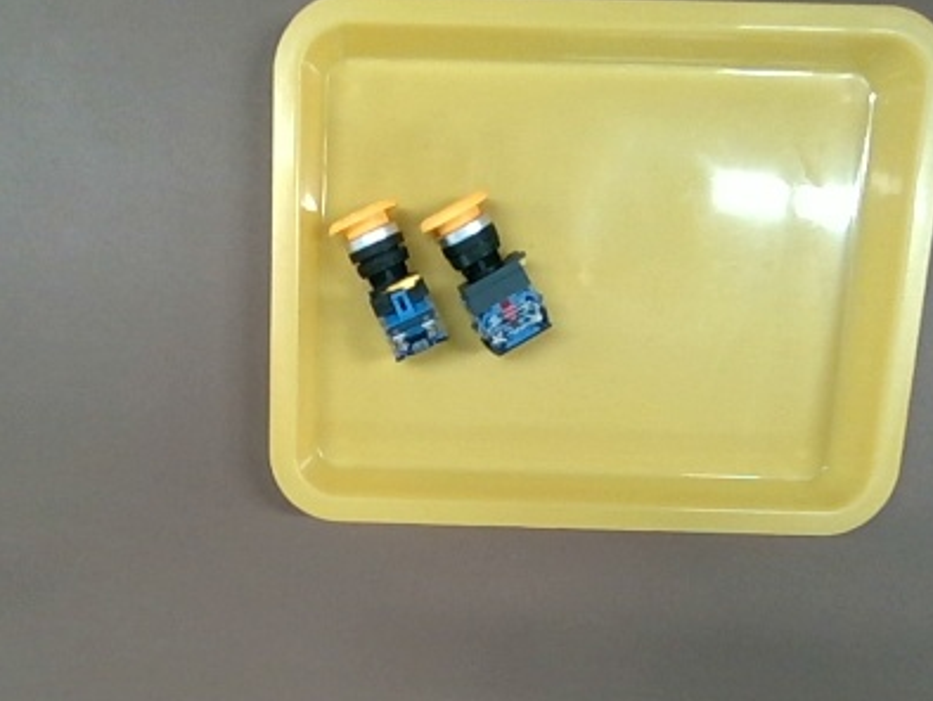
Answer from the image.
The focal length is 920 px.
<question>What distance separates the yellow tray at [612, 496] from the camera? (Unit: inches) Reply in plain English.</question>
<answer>The distance between the lens and the yellow tray at [612, 496] is 19.5 in.</answer>
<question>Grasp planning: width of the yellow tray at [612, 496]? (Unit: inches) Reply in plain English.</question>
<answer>For the yellow tray at [612, 496], the width is 13.2 in.</answer>
